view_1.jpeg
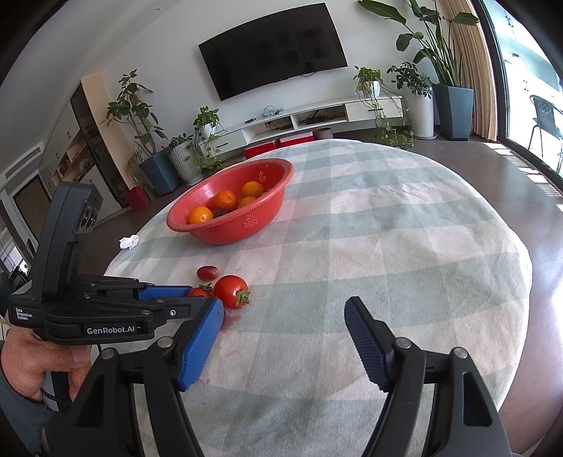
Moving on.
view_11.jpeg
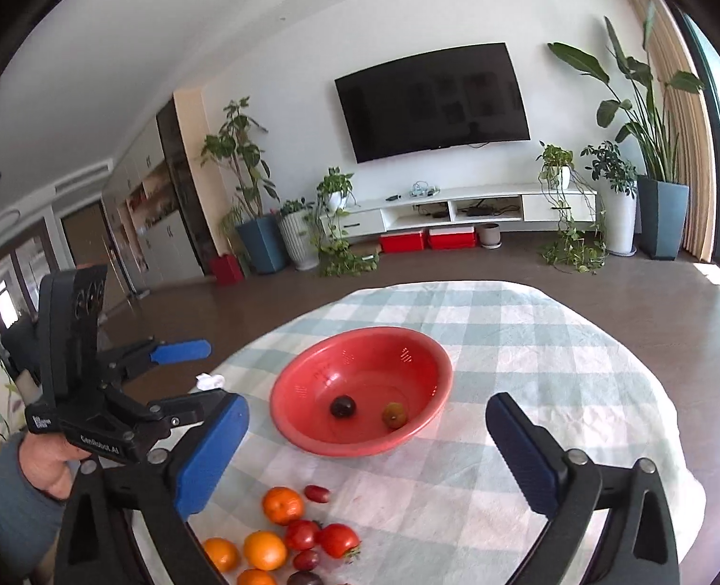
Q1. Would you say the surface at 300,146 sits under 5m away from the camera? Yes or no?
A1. yes

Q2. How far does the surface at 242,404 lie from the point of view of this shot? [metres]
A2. Maybe 0.10m.

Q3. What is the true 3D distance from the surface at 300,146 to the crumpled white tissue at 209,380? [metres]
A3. It comes to 2.46m.

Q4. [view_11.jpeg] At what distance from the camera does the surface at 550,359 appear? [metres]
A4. 0.31m.

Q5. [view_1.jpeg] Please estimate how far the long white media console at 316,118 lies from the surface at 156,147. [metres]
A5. It comes to 1.99m.

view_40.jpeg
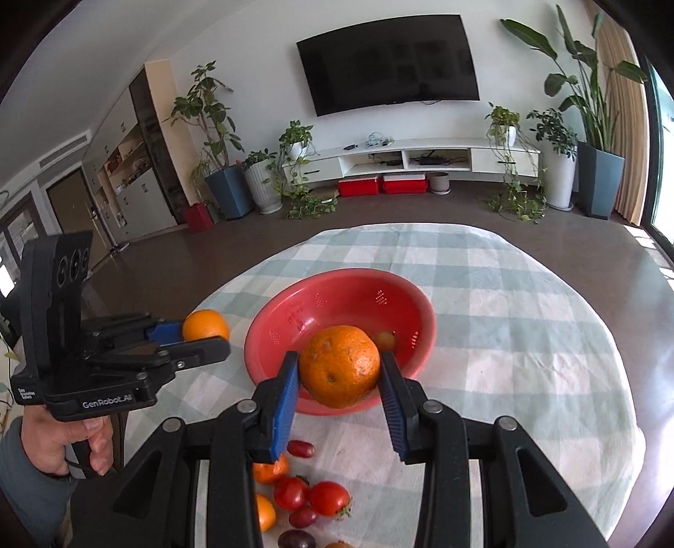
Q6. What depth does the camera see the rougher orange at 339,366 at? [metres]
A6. It's about 0.10m away.

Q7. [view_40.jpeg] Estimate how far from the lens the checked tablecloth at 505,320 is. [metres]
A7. Approximately 0.27m.

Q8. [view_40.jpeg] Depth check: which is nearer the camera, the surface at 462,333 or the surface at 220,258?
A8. Going with the surface at 462,333.

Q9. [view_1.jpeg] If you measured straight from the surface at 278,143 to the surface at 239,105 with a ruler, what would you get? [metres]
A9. Estimated: 0.63m.

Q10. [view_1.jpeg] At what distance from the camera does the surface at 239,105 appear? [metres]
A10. The depth is 1.94m.

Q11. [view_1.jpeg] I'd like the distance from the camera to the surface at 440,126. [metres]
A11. Roughly 1.50m from the viewpoint.

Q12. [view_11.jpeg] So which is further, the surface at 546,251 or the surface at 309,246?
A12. The surface at 309,246, it's more distant.

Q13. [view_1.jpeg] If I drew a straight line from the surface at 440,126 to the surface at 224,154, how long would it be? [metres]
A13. approx 2.31m

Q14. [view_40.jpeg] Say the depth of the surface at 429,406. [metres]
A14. Its depth is about 0.08m.

